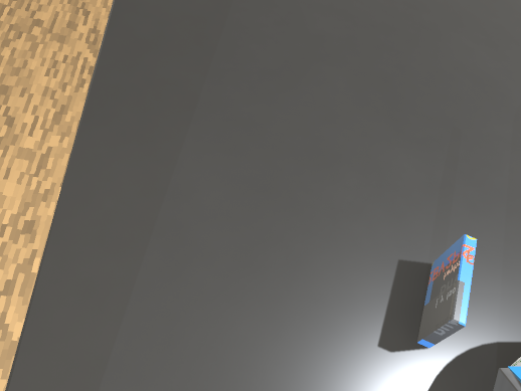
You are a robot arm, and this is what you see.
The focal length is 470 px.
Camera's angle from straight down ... 37°
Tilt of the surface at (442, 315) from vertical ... 0°
